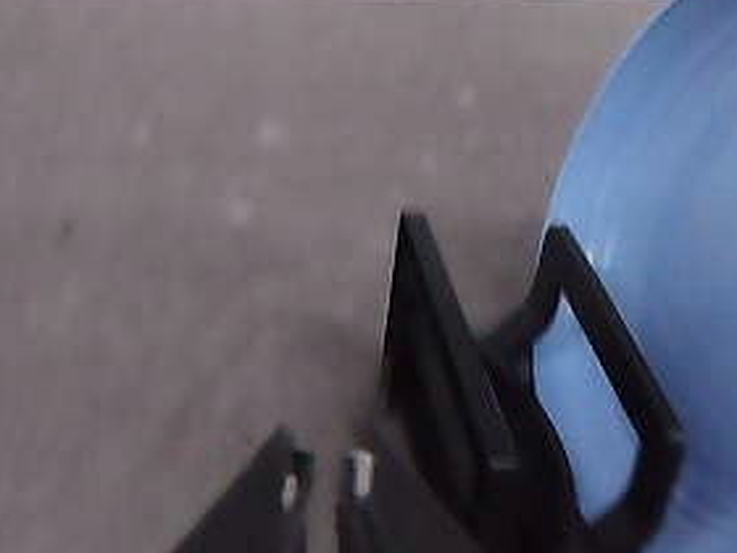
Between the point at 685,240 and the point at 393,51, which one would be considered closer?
the point at 685,240

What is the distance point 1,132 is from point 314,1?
0.234 meters

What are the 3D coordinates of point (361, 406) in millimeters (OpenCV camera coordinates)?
(-3, 48, 444)

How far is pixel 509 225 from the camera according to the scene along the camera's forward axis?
0.547 meters

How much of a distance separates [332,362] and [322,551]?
0.091 meters

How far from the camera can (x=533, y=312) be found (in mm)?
425

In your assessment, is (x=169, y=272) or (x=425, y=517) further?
(x=169, y=272)

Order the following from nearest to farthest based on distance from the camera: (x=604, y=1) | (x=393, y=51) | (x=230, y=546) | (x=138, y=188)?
(x=230, y=546) < (x=138, y=188) < (x=393, y=51) < (x=604, y=1)

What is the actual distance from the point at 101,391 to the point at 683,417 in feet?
0.667

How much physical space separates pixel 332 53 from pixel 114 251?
0.724ft

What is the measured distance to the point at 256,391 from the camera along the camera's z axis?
44.6 centimetres

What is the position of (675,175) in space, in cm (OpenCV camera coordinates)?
(10.8, -3.6, 42.6)

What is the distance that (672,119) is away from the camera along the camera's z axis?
0.426 m

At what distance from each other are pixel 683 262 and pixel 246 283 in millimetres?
178

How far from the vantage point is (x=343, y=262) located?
0.514m

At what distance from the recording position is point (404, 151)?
0.594m

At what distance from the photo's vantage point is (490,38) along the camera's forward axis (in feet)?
2.312

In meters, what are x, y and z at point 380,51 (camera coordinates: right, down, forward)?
(0.007, -0.130, 0.681)

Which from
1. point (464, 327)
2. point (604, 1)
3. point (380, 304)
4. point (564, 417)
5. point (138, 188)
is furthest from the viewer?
point (604, 1)

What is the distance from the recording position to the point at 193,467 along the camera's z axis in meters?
0.412

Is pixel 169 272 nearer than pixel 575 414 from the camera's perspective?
No

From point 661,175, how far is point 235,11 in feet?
1.172

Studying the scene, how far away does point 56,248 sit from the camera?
1.655ft
